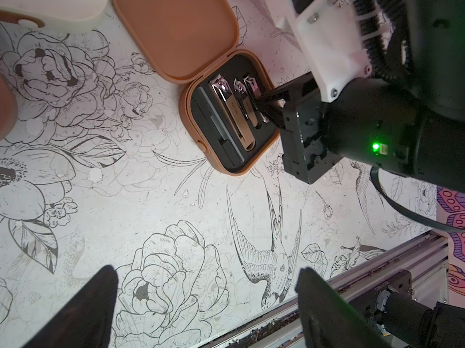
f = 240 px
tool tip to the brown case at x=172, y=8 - 0.230 m
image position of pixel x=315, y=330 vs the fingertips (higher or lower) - lower
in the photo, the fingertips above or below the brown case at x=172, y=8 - below
